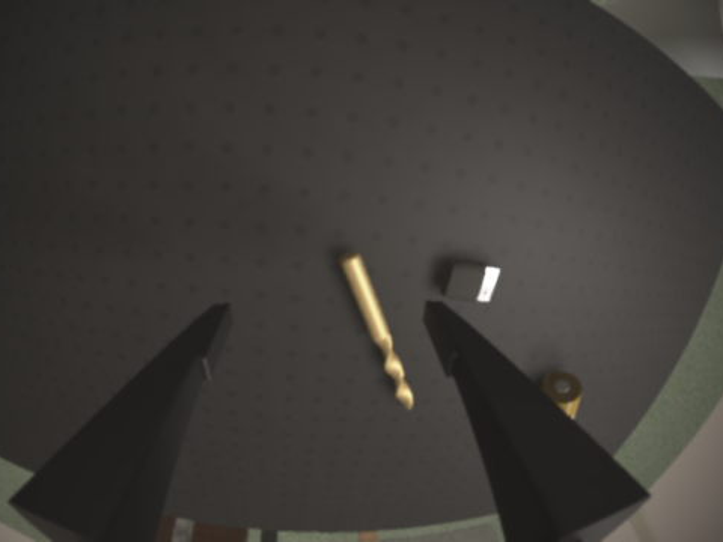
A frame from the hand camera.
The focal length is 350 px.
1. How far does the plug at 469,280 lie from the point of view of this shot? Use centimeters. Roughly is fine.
Maybe 18 cm.
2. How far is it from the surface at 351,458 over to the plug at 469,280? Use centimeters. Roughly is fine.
Estimated: 17 cm.
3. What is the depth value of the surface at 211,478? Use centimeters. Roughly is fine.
It's about 24 cm away.
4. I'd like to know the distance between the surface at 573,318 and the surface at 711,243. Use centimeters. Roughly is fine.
About 21 cm apart.
